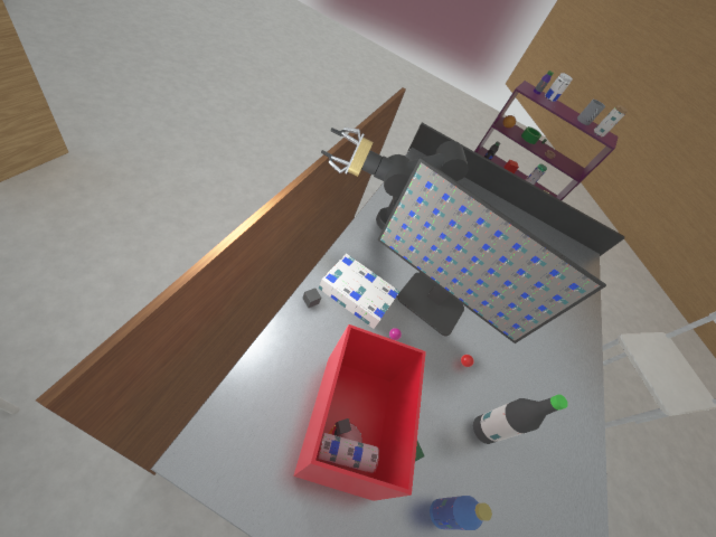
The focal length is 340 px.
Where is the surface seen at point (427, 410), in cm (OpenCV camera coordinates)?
(20.0, 40.5, 97.6)

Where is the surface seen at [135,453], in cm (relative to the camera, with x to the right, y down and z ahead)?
(-66.9, 55.8, 102.6)

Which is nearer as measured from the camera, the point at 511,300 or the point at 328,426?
the point at 328,426

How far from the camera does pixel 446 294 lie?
1.149 meters

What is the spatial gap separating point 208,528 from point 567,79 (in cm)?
264.0

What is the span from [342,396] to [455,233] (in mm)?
556

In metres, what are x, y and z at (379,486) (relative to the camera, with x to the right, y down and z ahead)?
(0.041, 0.408, 0.639)

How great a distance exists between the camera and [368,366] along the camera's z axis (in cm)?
94.4

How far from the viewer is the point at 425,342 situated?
110.5 cm

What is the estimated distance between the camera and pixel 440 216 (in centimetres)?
97.9

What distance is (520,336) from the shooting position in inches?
41.57

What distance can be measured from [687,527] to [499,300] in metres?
2.086

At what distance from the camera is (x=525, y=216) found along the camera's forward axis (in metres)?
1.714

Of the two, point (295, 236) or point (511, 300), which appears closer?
point (511, 300)

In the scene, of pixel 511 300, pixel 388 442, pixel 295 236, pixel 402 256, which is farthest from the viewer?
pixel 295 236

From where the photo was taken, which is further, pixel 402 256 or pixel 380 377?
pixel 402 256

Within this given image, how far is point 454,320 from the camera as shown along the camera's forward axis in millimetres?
1181

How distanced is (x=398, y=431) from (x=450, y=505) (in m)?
0.188

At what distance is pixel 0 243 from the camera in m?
1.680

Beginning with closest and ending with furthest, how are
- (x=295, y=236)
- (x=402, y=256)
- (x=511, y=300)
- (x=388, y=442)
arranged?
(x=388, y=442) < (x=511, y=300) < (x=402, y=256) < (x=295, y=236)

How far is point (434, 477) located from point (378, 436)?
17.3cm

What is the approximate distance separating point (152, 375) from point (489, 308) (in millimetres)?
954

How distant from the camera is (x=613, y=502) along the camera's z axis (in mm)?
1824
